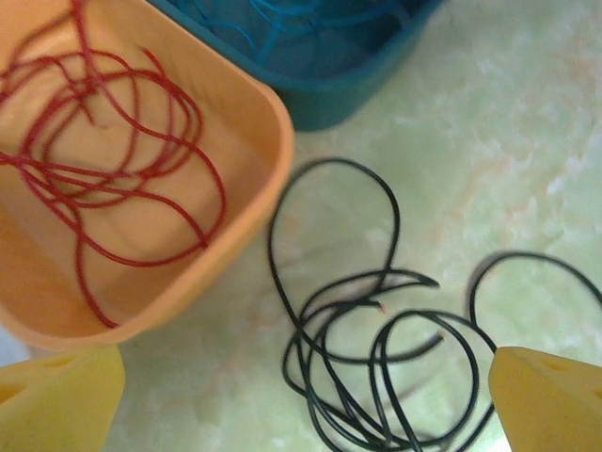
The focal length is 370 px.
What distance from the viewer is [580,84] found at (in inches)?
10.45

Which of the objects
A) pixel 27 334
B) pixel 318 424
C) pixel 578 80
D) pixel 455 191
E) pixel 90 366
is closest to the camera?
pixel 90 366

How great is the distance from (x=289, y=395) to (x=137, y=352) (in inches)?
3.64

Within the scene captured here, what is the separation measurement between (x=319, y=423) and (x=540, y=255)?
0.168 metres

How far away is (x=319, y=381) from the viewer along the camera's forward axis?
0.210 m

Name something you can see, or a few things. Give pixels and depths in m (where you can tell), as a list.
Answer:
- black cable (376, 349)
- orange bin (268, 132): 0.208 m

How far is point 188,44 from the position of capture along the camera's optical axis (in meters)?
0.209

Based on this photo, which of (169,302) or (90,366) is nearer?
(90,366)

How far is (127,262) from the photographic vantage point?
0.705ft

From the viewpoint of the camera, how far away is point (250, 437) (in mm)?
202

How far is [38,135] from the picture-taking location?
25.1 cm

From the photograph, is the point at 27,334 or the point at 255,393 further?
the point at 255,393

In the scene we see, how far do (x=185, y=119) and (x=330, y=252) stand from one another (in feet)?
0.447

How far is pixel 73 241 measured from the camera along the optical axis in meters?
0.230

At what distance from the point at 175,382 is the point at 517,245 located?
22.4cm

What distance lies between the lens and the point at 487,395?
0.677 ft

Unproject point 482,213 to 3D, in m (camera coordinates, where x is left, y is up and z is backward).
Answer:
(-0.117, 0.008, -0.238)

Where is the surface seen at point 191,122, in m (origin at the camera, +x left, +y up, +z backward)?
(0.076, 0.071, -0.255)
